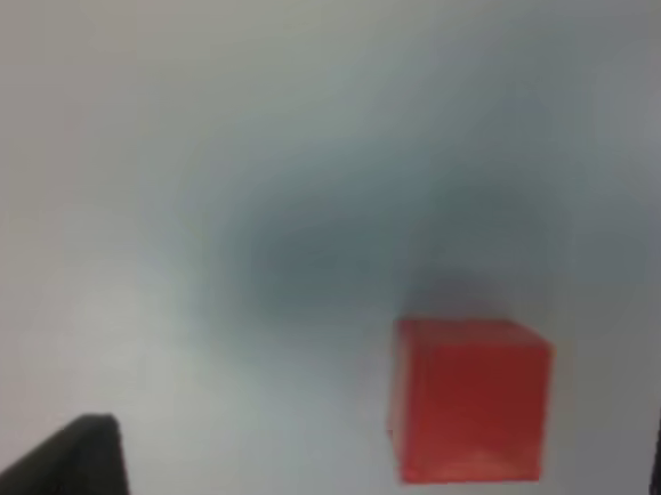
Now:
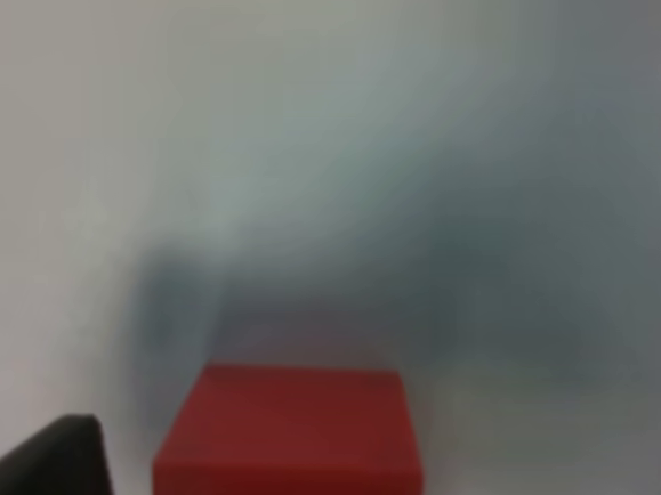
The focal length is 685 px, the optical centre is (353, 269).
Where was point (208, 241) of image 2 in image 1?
[396, 244]
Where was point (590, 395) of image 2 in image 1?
[627, 327]
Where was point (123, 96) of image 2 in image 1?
[348, 164]
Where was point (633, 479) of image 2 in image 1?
[657, 380]
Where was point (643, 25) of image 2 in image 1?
[638, 110]
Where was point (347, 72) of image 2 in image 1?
[474, 144]
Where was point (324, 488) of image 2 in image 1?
[504, 354]
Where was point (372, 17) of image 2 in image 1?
[487, 113]
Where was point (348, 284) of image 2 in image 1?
[479, 266]
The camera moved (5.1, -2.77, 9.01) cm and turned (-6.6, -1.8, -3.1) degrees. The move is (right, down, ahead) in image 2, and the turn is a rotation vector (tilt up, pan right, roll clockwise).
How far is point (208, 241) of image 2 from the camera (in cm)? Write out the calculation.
In image 1: (396, 244)
Lens distortion: small
Without the rotation = (396, 244) rotated by (6.6, 1.8, 3.1) degrees = (422, 167)
Shift in x = 422 - 208 = 214 px
Pixels from centre = 422 - 353 = 69 px
Depth = (focal length * move right - pixels from centre * move ahead) / shift = (685 * 5.1 - 69 * 9.01) / 214 = (3493.5 - 621.69) / 214 = 2871.81 / 214 = 13.4 cm
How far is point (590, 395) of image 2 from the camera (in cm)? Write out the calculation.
In image 1: (627, 327)
Lens distortion: small
Without the rotation = (627, 327) rotated by (6.6, 1.8, 3.1) degrees = (650, 264)
Shift in y = 264 - 395 = -131 px
Pixels from centre = 264 - 269 = -5 px
Depth = (focal length * move down - pixels from centre * move ahead) / shift = (685 * (-2.77) - (-5) * 9.01) / (-131) = (-1897.45 - (-45.05)) / (-131) = -1852.4 / (-131) = 14.1 cm
